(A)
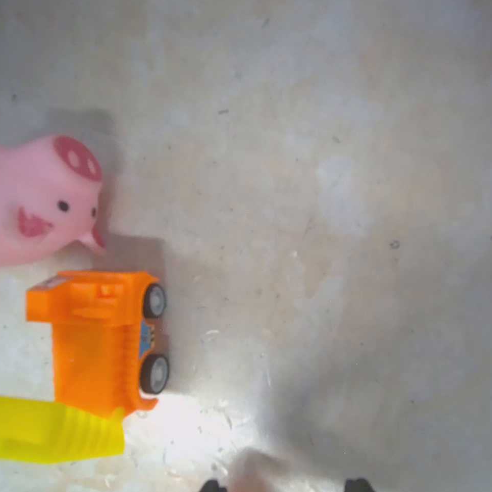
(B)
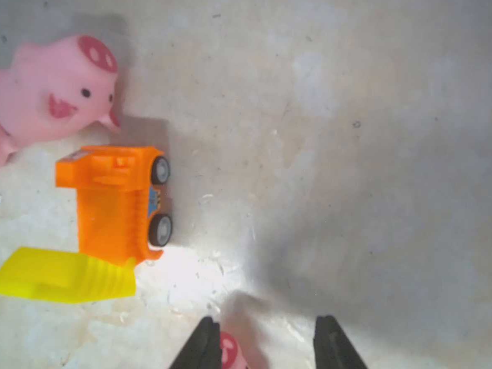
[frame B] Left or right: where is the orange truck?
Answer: Left
